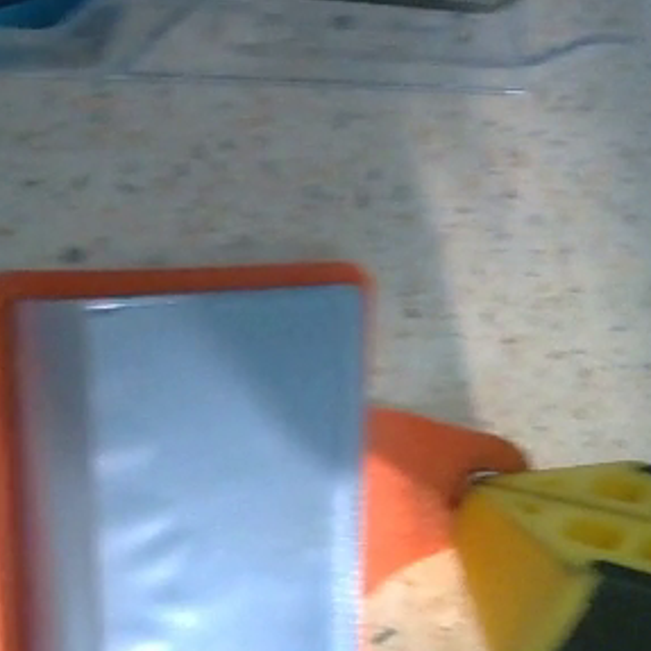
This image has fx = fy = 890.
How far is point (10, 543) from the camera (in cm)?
14.7
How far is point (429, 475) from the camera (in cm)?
19.1
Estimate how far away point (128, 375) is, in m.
0.14
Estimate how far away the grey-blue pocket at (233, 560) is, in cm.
16.7
